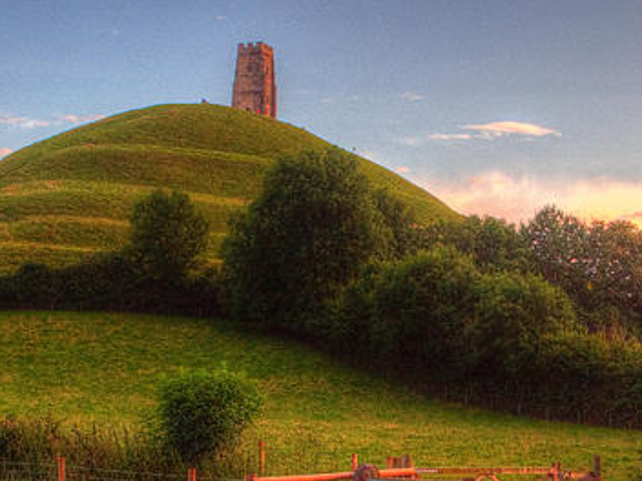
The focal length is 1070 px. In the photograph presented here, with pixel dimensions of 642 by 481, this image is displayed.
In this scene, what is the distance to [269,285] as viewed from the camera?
7493 centimetres

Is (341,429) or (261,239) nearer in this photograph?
(341,429)

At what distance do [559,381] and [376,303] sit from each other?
13102 mm

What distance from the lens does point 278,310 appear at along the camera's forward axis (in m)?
74.8

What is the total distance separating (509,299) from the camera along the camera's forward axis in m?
62.6

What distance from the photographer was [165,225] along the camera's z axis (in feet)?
262

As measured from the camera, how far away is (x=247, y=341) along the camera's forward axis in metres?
72.7

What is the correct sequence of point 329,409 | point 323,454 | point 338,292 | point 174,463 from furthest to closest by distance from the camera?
point 338,292
point 329,409
point 323,454
point 174,463

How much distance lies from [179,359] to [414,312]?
15096mm

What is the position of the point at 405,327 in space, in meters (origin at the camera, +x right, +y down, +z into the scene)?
(5.17, 5.26, 65.66)

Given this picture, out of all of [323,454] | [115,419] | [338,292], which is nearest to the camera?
[323,454]

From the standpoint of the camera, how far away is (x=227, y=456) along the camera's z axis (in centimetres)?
2519

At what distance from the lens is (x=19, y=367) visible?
65.3m

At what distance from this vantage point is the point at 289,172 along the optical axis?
7709cm

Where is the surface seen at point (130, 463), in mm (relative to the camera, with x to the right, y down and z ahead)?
(-4212, 4916, 23955)

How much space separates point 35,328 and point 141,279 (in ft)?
29.8

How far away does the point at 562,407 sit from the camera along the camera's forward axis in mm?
59054

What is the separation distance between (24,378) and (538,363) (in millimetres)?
29586

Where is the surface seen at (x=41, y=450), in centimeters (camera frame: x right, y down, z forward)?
(-659, 494, 2550)

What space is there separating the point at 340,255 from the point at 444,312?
12218 millimetres

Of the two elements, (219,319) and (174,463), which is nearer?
(174,463)

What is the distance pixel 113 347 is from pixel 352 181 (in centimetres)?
2076

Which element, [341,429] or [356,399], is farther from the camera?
[356,399]
